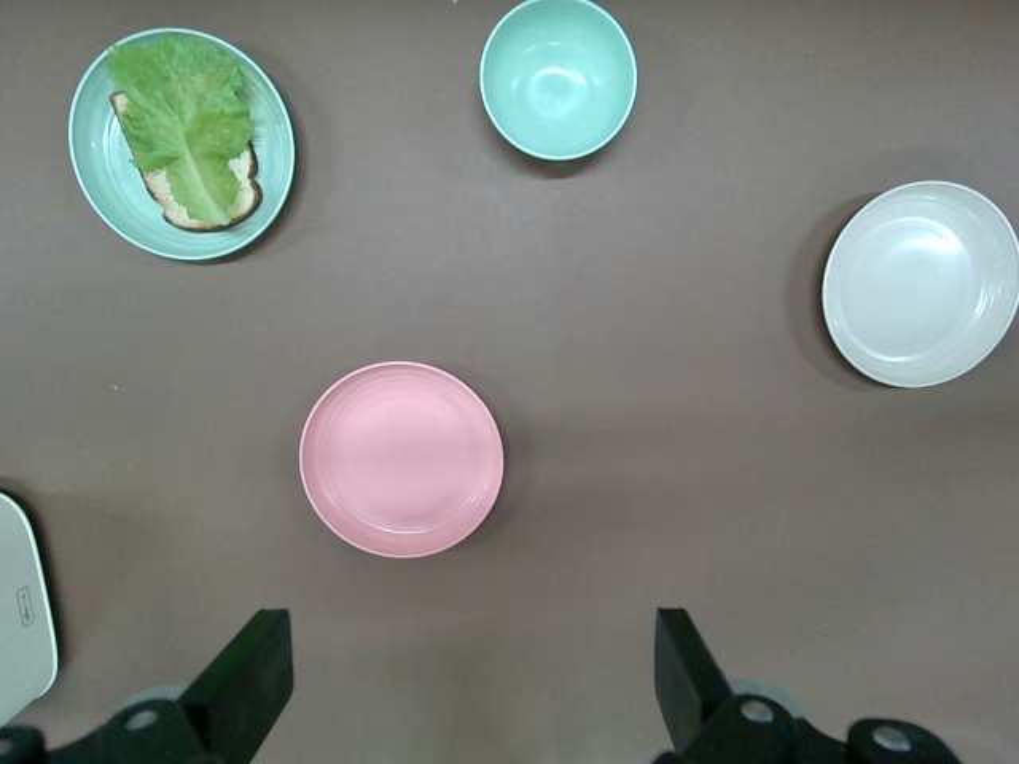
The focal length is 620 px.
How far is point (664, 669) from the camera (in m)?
0.141
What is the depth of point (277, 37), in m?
0.557
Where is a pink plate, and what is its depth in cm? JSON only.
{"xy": [402, 446], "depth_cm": 61.6}
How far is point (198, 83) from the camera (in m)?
0.536
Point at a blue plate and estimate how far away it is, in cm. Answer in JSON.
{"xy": [101, 155], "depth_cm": 56.2}
